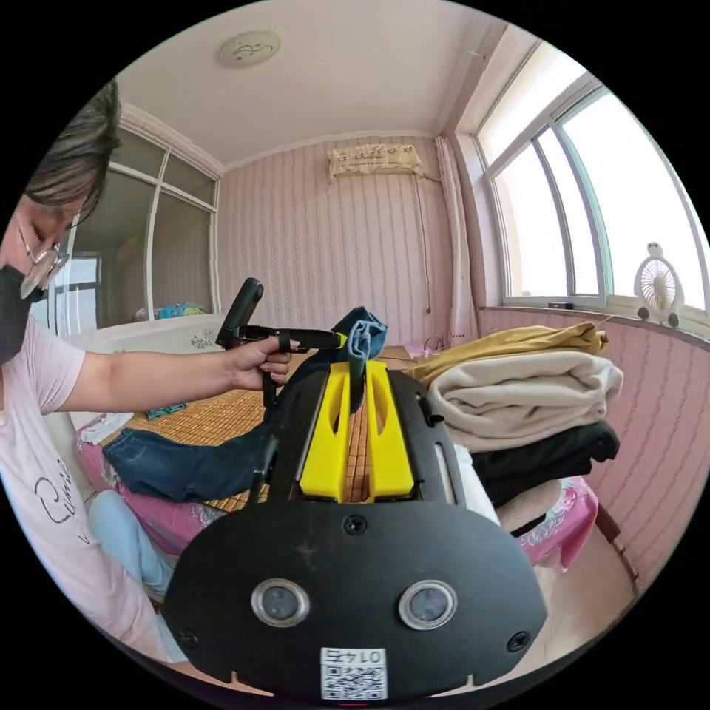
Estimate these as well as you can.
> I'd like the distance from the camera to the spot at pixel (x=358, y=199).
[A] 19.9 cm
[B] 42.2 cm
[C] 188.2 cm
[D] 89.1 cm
[C] 188.2 cm
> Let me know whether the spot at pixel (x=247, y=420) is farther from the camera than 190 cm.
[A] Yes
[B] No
[B] No
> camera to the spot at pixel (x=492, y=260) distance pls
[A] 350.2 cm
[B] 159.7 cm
[B] 159.7 cm
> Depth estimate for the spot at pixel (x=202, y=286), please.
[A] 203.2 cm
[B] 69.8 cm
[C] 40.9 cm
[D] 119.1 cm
[A] 203.2 cm
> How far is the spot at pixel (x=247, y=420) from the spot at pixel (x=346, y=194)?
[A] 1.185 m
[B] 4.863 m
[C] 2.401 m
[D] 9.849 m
[C] 2.401 m
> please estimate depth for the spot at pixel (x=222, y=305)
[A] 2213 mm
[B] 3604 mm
[A] 2213 mm
